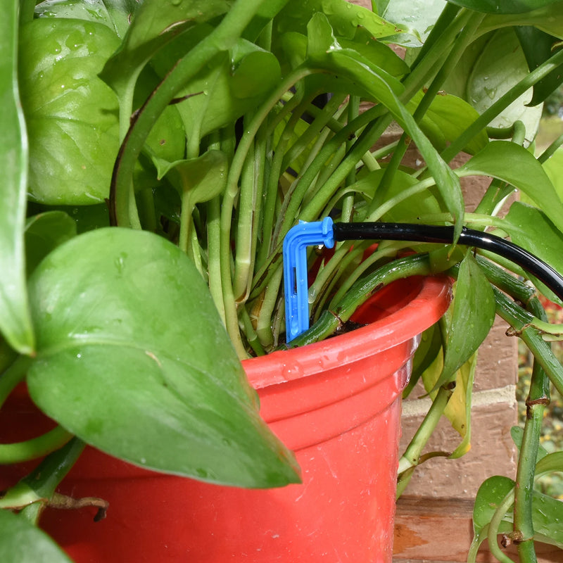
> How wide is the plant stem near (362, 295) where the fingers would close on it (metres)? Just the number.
0.009
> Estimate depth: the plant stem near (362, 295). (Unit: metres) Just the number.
0.405
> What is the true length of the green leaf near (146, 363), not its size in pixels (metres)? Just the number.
0.092
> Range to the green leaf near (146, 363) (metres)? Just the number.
0.267
